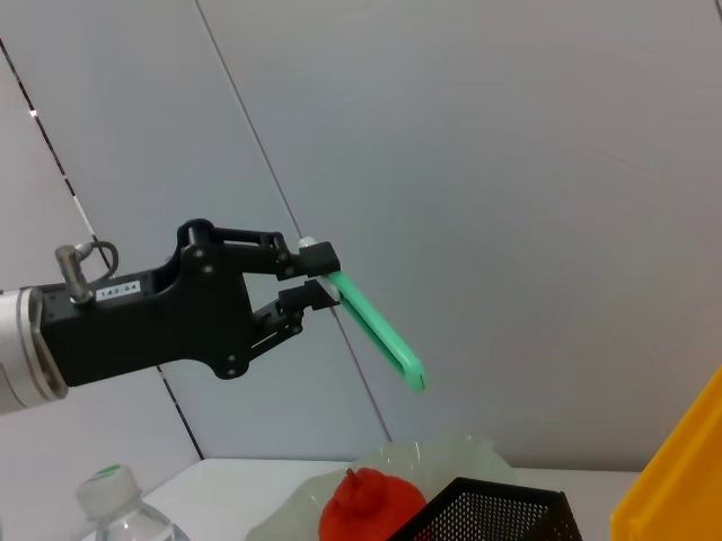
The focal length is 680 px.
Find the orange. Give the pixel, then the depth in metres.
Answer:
(367, 506), 0.504 metres

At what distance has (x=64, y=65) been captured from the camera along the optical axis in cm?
83.9

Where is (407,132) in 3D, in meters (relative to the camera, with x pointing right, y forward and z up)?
(0.031, 0.542, 0.111)

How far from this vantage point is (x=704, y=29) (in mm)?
384

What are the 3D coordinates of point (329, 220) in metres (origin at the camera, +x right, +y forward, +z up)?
(-0.036, 0.637, 0.049)

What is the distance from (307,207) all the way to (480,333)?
20.6 centimetres

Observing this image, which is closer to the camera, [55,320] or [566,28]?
[55,320]

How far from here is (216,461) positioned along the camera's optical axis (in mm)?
956

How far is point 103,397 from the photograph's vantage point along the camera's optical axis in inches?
36.66

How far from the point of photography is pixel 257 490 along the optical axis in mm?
786

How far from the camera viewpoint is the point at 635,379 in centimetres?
49.2

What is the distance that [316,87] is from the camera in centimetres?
58.8

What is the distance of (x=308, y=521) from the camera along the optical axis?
0.56 meters

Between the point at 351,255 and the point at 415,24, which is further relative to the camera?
the point at 351,255

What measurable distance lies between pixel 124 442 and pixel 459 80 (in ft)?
2.31

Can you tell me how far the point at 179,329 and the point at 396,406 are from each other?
0.37m

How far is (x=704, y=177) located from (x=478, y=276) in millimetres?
187

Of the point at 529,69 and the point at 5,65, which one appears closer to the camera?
the point at 529,69
